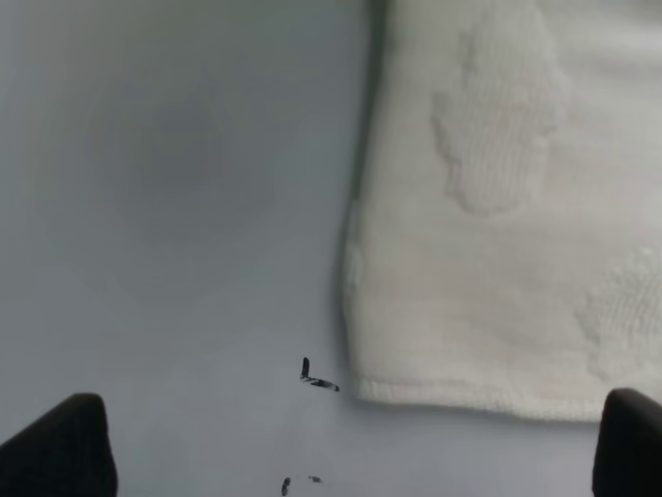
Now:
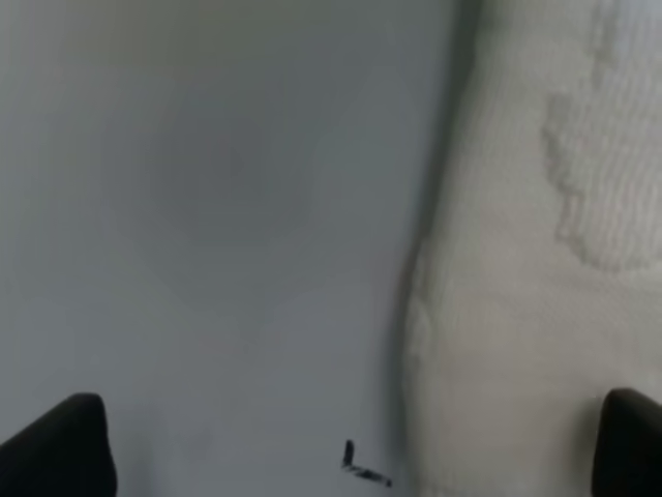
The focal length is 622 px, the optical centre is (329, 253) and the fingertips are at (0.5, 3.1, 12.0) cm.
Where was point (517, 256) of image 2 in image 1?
[419, 206]
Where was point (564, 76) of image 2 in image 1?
[442, 79]
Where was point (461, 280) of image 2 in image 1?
[382, 226]
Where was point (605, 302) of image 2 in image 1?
[481, 237]
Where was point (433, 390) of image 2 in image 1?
[365, 307]
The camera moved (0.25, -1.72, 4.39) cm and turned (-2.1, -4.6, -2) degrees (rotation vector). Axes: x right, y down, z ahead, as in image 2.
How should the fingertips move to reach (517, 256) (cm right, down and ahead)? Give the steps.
Same point in image 1: (419, 206)
Lens distortion: small
Corrected for the turn = (419, 206) rotated by (2.1, 4.6, 2) degrees = (473, 186)
Shift in y = 186 - 256 = -70 px
Pixels from centre = 186 - 253 = -67 px
Depth = (focal length * move down - pixels from centre * move ahead) / shift = (622 * (-1.72) - (-67) * 4.39) / (-70) = (-1069.84 - (-294.13)) / (-70) = -775.71 / (-70) = 11.1 cm
Right of the camera = (x - centre x) * depth / focal length = (517 - 329) * 11.1 / 622 = 3.4 cm
Down from the camera = (y - centre y) * depth / focal length = (256 - 253) * 11.1 / 622 = 0.1 cm
From the fingertips = (right, down, depth) - fingertips = (3.4, 0.1, 11.1) - (0.5, 3.1, 12.0) = (2.9, -3.0, -0.9) cm
Is that point where the fingertips would close? no
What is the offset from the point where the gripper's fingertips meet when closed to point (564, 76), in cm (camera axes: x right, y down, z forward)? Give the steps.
Same point in image 1: (442, 79)
Lens distortion: small
Corrected for the turn = (442, 79) rotated by (2.1, 4.6, 2) degrees = (503, 56)
Shift in x = 503 - 564 = -61 px
Pixels from centre = 503 - 329 = 174 px
Depth = (focal length * move right - pixels from centre * move ahead) / shift = (622 * 0.25 - 174 * 4.39) / (-61) = (155.5 - 763.86) / (-61) = -608.36 / (-61) = 10.0 cm
Right of the camera = (x - centre x) * depth / focal length = (564 - 329) * 10.0 / 622 = 3.8 cm
Down from the camera = (y - centre y) * depth / focal length = (76 - 253) * 10.0 / 622 = -2.8 cm
From the fingertips = (right, down, depth) - fingertips = (3.8, -2.8, 10.0) - (0.5, 3.1, 12.0) = (3.3, -5.9, -2.0) cm
Is that point where the fingertips would close? no
